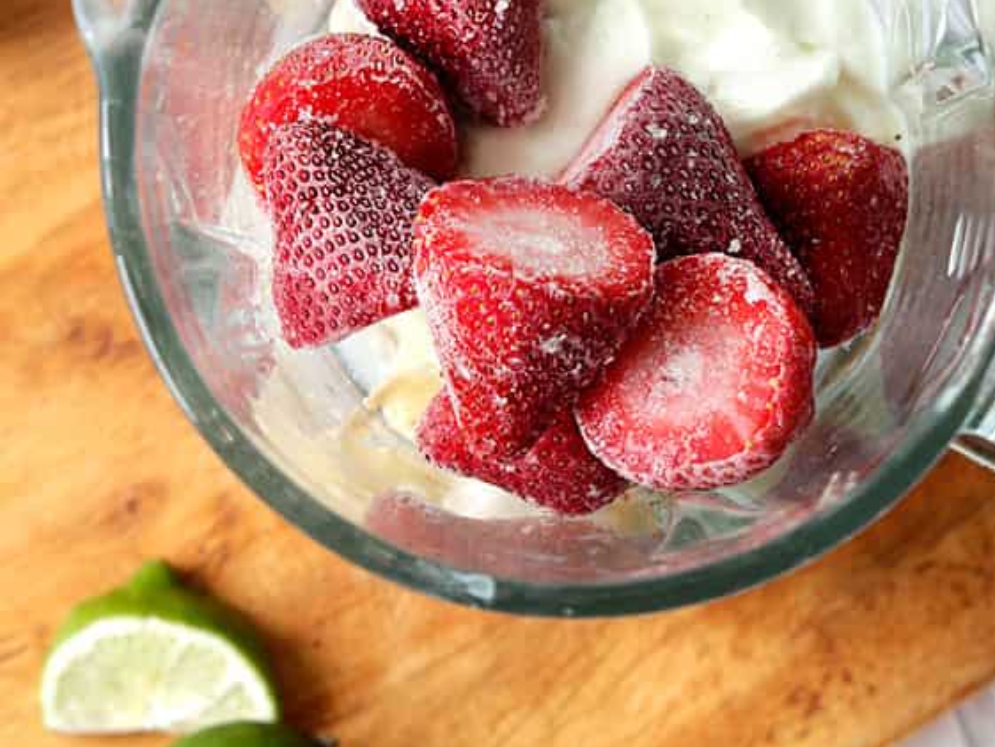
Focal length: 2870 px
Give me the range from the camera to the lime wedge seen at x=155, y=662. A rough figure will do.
About 506 millimeters
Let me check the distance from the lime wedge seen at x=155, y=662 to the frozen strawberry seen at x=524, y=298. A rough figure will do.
About 133 millimeters
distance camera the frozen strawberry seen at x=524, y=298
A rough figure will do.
About 415 millimeters
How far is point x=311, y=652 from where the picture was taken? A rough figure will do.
About 513 millimeters
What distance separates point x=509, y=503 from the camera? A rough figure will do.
About 453 millimeters
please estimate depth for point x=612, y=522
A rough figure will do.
About 455 millimeters
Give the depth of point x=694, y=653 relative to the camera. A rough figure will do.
About 508 millimeters
